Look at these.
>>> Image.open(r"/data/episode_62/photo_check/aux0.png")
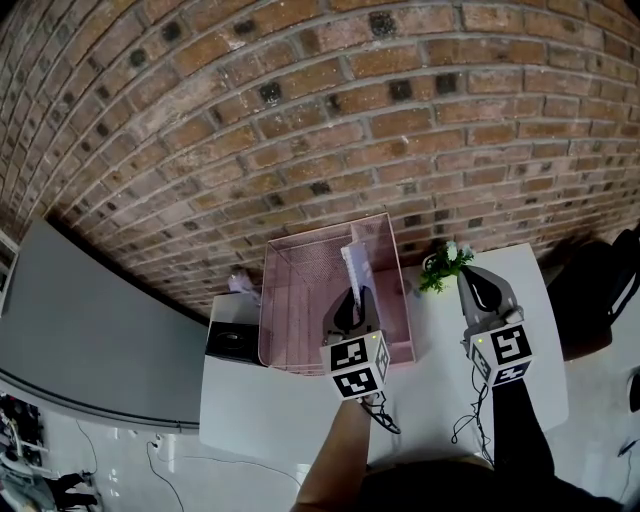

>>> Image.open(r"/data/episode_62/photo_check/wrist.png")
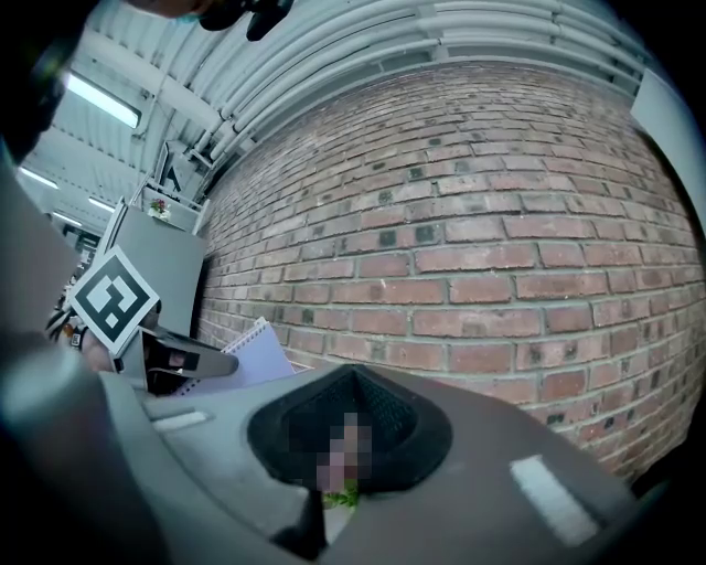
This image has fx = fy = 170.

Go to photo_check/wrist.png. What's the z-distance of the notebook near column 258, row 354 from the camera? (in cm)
Looking through the camera, the notebook near column 258, row 354 is about 20.8 cm away.
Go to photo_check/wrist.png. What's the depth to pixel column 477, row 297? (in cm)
The range from the camera to pixel column 477, row 297 is 25.0 cm.
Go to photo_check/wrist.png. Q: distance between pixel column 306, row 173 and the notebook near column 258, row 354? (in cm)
Pixel column 306, row 173 and the notebook near column 258, row 354 are 63.7 cm apart.
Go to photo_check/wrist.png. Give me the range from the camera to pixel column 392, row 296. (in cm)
The camera sees pixel column 392, row 296 at a depth of 31.9 cm.
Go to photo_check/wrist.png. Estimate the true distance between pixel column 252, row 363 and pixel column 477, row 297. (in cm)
The direct distance between pixel column 252, row 363 and pixel column 477, row 297 works out to 36.6 cm.
